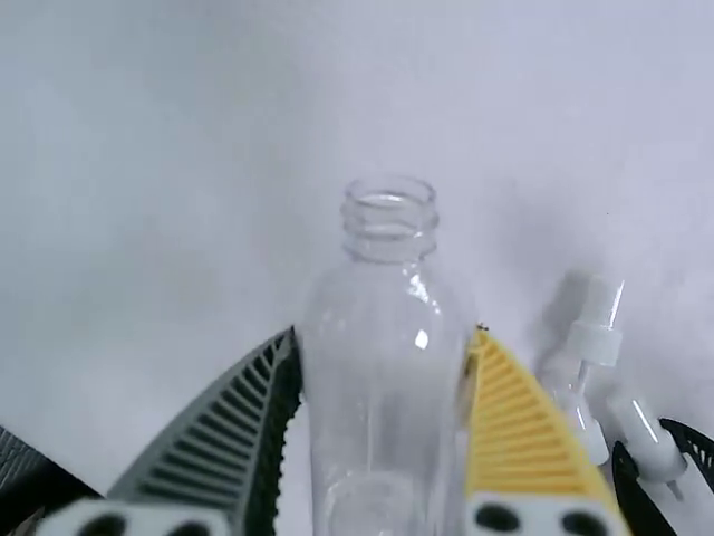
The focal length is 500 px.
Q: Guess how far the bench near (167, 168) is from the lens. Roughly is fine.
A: The bench near (167, 168) sits about 11 inches away.
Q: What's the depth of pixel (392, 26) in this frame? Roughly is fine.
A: 10 inches from the camera.
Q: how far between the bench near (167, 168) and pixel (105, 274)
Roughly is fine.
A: My estimate is 3 inches.
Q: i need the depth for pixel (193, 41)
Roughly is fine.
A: The depth is 10 inches.
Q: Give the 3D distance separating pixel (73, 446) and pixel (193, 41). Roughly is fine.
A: It comes to 9 inches.
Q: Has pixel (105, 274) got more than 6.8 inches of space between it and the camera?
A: yes
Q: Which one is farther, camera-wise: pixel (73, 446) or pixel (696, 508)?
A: Looks like pixel (73, 446).
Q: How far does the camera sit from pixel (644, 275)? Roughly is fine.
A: The depth is 10 inches.
